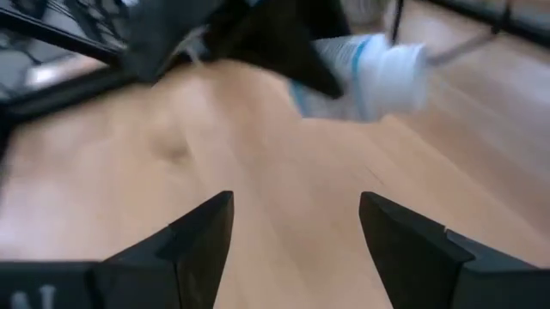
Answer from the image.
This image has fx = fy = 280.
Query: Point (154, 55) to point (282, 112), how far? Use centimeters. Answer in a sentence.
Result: The straight-line distance between point (154, 55) and point (282, 112) is 25.6 cm.
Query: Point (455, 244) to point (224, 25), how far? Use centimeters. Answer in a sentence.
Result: The straight-line distance between point (455, 244) and point (224, 25) is 13.1 cm.
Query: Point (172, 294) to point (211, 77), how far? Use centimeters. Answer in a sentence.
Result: The straight-line distance between point (172, 294) and point (211, 77) is 41.6 cm.
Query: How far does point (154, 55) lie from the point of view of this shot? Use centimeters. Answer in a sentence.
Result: Point (154, 55) is at a depth of 11.4 cm.
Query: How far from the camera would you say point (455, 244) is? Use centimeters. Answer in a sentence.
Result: The range from the camera to point (455, 244) is 6.5 cm.
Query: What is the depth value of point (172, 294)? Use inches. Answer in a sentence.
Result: From where the picture was taken, point (172, 294) is about 2.1 in away.
